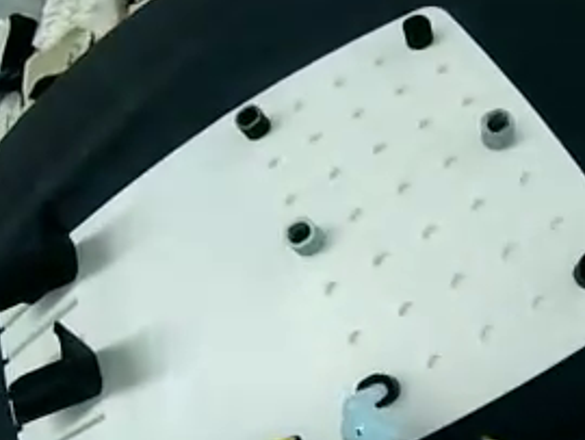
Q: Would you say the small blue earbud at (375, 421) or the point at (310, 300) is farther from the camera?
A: the point at (310, 300)
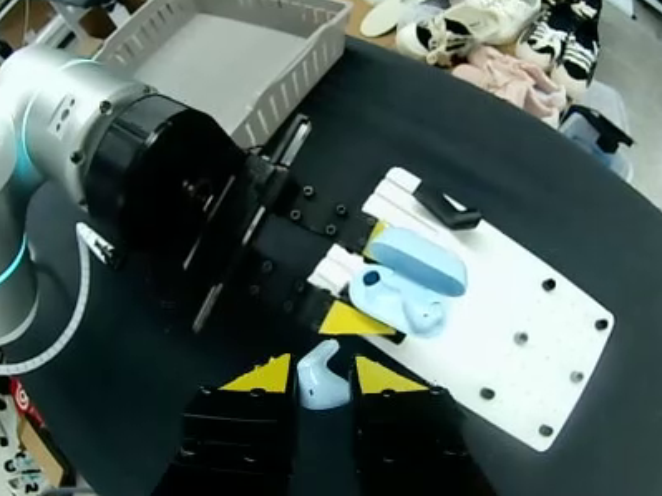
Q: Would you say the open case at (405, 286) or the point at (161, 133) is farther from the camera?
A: the open case at (405, 286)
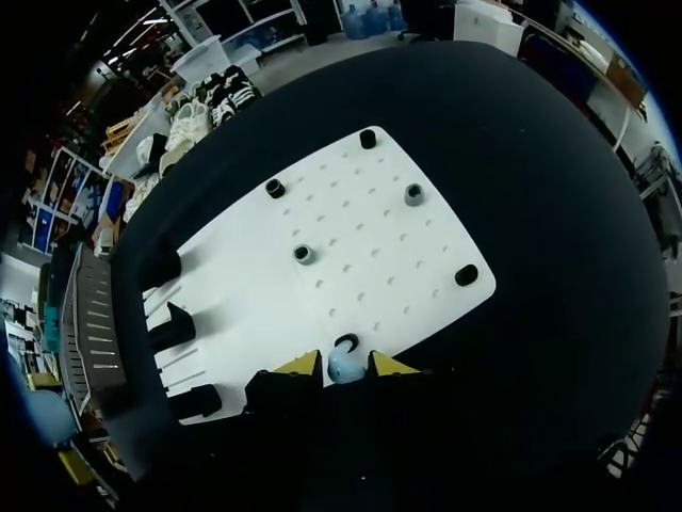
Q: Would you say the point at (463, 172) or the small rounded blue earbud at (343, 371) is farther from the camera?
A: the point at (463, 172)
